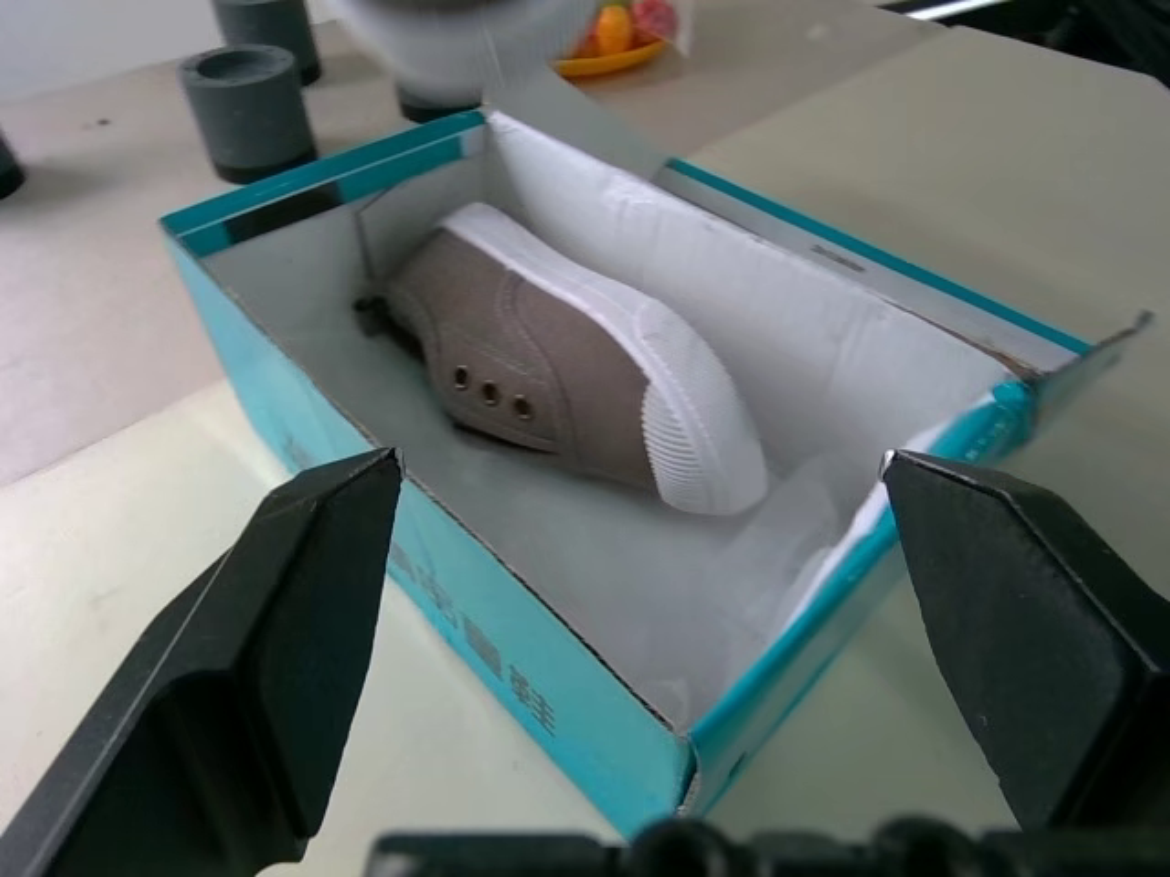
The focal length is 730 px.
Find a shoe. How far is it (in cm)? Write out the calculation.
Location: (551, 357)
Edge pixels: (540, 451), (633, 289)
Size in pixels = √((633 - 540)² + (451 - 289)²) = 187 px
Real size ≈ 5.2 cm
Depth = focal length · real size / size in pixels = 730 · 5.2 / 187 = 20.3 cm
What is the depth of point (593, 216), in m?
0.228
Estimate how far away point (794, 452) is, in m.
0.212
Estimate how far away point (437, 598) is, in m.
0.166
